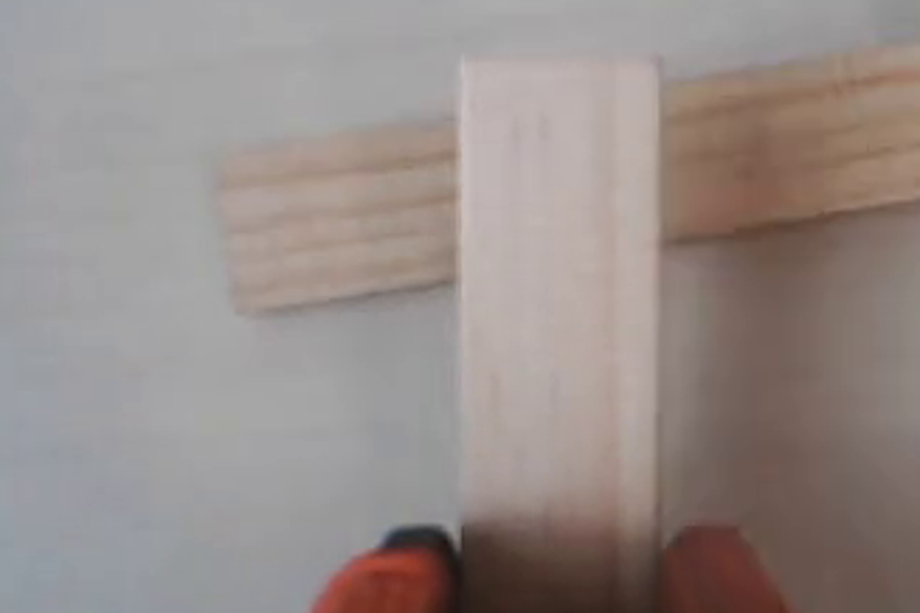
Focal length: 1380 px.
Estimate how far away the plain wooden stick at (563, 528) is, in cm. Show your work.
Actual size: about 1.5 cm
Opposite edges: (463, 529), (657, 528)
Size in the image = sqrt((657 - 463)^2 + (529 - 528)^2) = 194 px
Depth = focal length * actual size / size in the image = 1380 * 1.5 / 194 = 10.7 cm
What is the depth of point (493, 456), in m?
0.106
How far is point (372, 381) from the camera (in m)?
0.149
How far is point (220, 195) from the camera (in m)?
0.147
